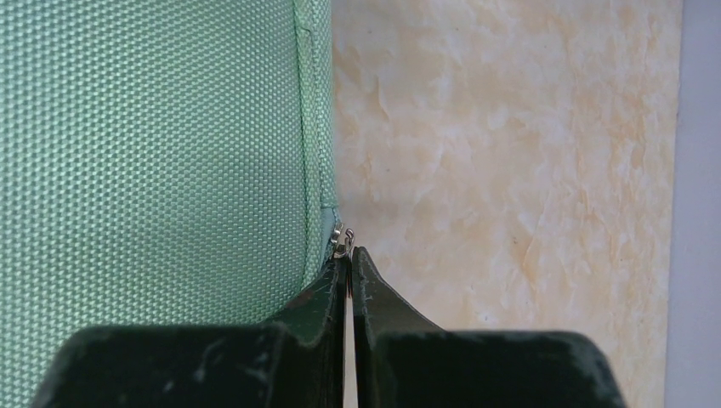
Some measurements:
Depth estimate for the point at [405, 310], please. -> approximately 8.7 centimeters
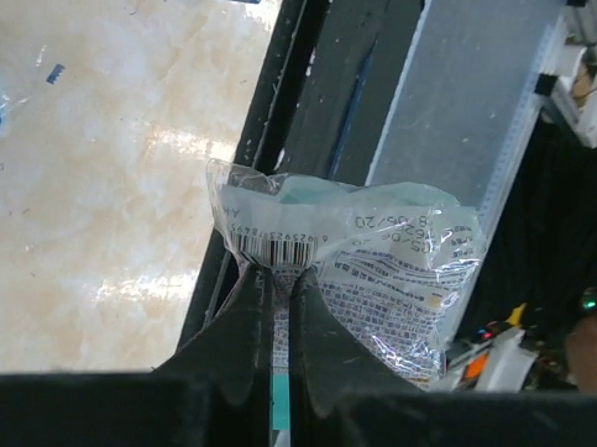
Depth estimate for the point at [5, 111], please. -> approximately 19.9 centimeters
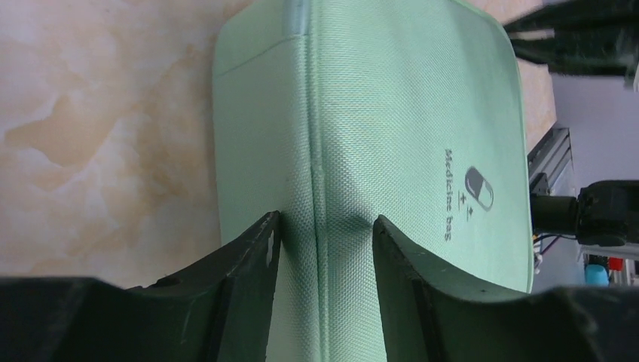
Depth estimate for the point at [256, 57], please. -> approximately 15.5 centimeters
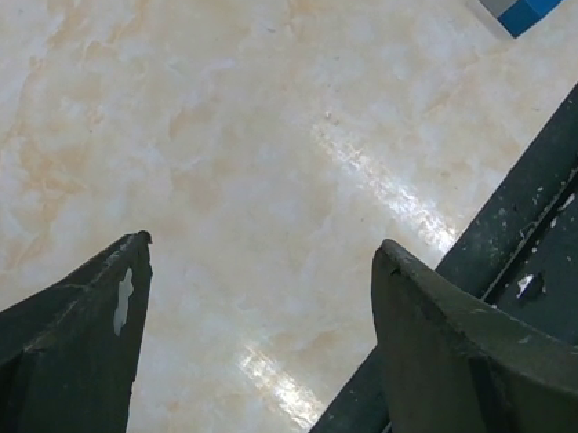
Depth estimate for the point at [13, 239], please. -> approximately 33.4 centimeters
